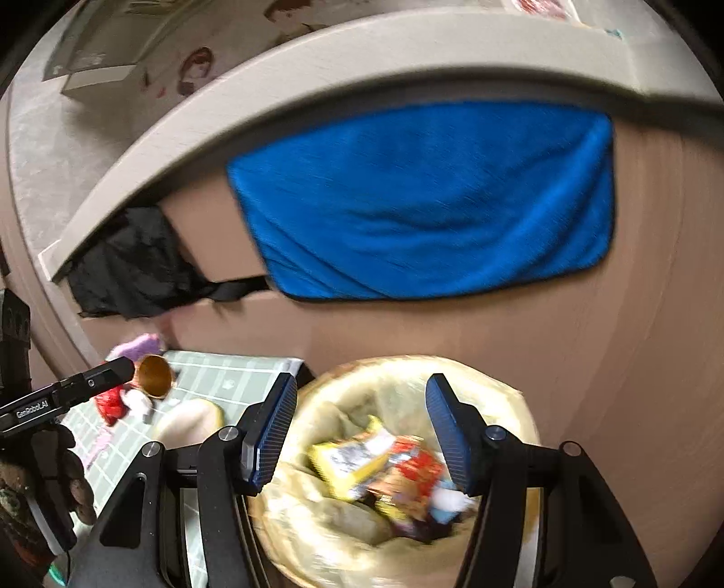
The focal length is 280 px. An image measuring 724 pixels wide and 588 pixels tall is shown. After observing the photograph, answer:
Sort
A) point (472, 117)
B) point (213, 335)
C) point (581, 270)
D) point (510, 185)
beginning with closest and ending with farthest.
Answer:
1. point (472, 117)
2. point (510, 185)
3. point (581, 270)
4. point (213, 335)

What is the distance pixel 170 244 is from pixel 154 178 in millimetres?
86

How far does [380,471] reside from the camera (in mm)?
242

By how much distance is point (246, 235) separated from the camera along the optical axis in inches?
10.73

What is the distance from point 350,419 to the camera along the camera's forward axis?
28.8 centimetres

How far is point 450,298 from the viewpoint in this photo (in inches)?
10.20

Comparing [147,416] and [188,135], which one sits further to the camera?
[147,416]

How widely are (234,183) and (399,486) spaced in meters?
0.33

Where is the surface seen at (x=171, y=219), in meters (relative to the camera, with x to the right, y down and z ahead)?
(-0.236, -0.109, 0.278)

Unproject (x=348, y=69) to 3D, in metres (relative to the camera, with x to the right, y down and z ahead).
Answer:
(-0.009, -0.171, 0.148)

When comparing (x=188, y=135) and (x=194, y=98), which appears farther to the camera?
(x=188, y=135)

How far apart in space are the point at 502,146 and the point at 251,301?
31.3 centimetres

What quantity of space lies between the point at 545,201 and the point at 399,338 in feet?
0.68

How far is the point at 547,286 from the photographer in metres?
0.23

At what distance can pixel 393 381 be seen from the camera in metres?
0.29

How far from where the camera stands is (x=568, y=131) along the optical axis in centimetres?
14.2

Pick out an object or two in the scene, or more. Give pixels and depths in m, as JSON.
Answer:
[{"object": "yellowish liner", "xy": [507, 398], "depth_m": 0.227}]

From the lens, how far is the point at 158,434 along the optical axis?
26.0 cm
